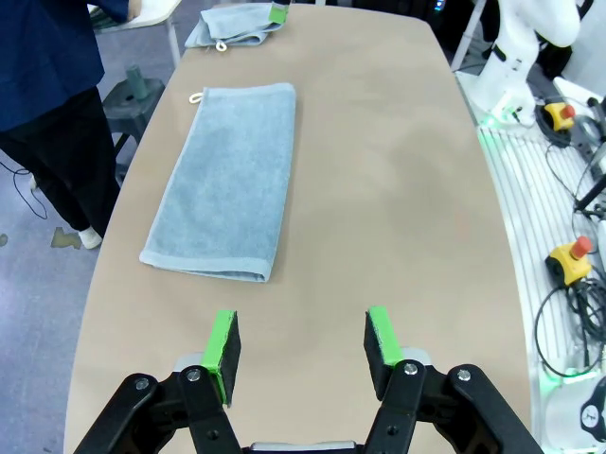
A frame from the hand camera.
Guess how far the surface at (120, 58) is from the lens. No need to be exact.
2087 mm

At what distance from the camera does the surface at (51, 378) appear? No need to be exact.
1076 mm

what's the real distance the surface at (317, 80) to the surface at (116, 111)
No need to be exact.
1008 mm

